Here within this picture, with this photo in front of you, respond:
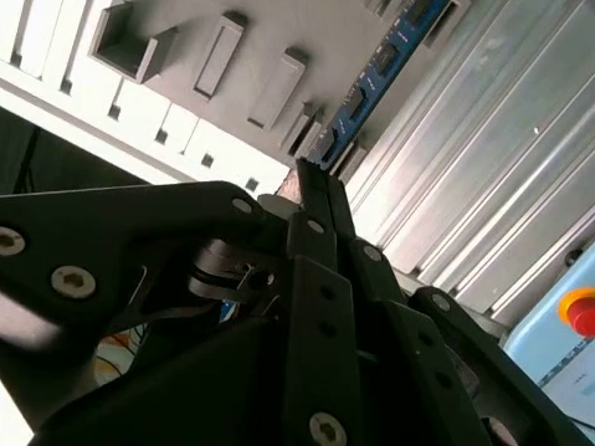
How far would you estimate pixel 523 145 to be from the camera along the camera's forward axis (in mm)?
362

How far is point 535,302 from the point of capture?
0.426 metres

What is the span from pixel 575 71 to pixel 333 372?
0.339 m

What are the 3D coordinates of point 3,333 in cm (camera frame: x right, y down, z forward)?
(-4.3, 1.6, 6.9)

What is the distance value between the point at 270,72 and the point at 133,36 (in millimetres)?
97

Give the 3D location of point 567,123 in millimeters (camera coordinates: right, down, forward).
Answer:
(190, -70, 353)

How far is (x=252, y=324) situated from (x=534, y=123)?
1.088 feet

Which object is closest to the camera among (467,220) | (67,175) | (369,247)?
(369,247)

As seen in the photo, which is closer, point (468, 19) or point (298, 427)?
point (298, 427)

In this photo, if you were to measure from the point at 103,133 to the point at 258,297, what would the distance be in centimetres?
32.2

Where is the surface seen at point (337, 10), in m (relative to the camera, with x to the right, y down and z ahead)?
(0.025, -0.137, 0.320)

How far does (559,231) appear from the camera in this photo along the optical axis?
0.393 m

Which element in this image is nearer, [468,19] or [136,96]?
[468,19]

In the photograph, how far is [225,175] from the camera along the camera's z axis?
390mm

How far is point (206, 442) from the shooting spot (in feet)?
0.210

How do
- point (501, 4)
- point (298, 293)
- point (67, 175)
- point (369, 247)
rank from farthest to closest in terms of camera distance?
point (67, 175) > point (501, 4) > point (369, 247) > point (298, 293)

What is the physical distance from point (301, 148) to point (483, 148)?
13.6 cm

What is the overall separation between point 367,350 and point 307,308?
23 millimetres

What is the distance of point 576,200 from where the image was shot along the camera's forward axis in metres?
0.380

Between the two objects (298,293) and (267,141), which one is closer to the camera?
(298,293)

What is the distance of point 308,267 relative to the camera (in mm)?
101

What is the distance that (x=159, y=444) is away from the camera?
0.200ft

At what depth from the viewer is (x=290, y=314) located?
8.6 centimetres
